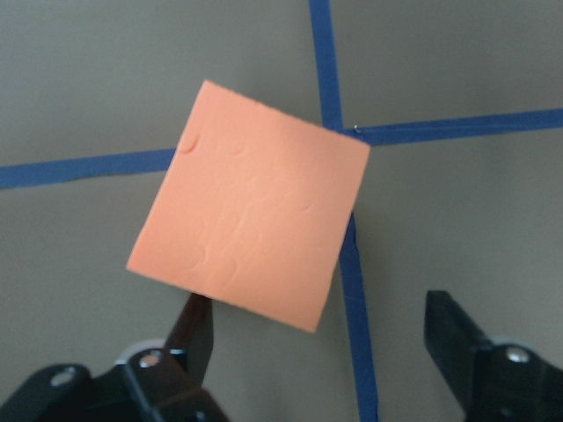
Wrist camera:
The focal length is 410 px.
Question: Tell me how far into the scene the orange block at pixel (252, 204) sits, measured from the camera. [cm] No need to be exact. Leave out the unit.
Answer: 13

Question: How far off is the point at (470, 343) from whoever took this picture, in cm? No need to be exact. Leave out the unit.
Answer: 11

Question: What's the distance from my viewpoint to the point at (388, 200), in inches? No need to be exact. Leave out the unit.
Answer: 8

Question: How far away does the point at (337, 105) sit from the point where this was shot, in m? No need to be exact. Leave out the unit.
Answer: 0.21

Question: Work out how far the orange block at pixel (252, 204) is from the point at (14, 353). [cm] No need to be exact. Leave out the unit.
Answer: 13

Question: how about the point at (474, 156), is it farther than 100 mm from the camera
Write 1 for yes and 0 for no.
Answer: 1

